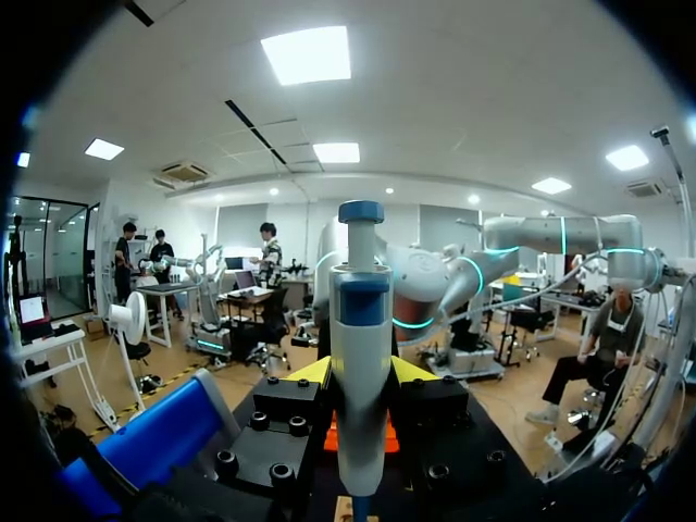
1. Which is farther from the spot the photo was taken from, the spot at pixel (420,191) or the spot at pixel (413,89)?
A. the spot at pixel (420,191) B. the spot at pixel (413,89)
A
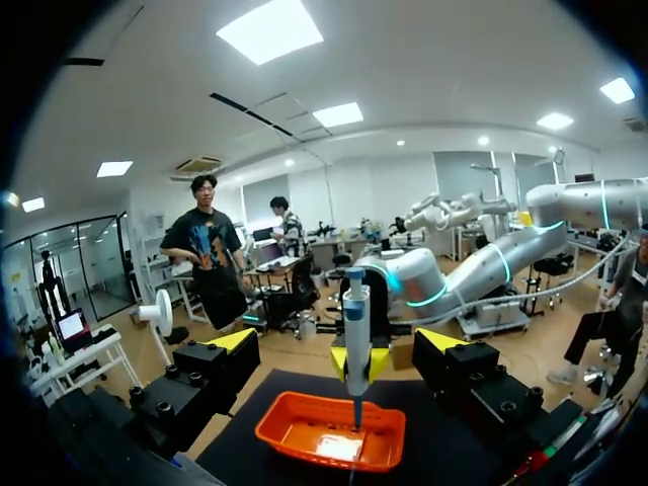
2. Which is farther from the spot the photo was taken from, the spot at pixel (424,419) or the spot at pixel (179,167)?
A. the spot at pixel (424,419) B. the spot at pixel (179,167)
B
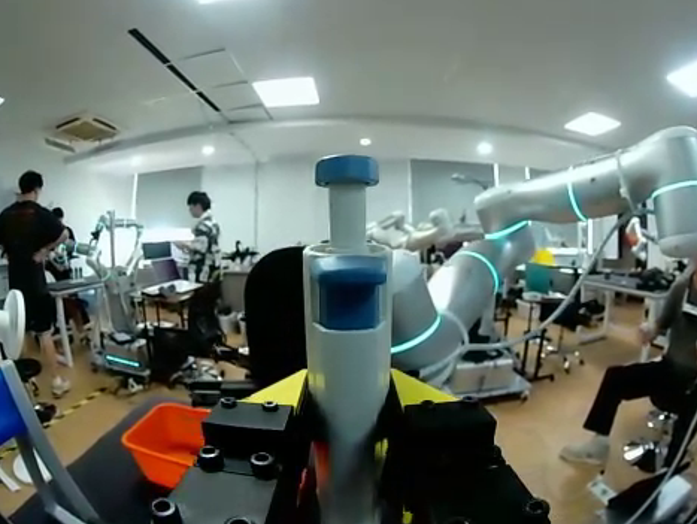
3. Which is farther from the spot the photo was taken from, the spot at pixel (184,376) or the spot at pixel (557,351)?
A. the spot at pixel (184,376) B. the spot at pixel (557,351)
B
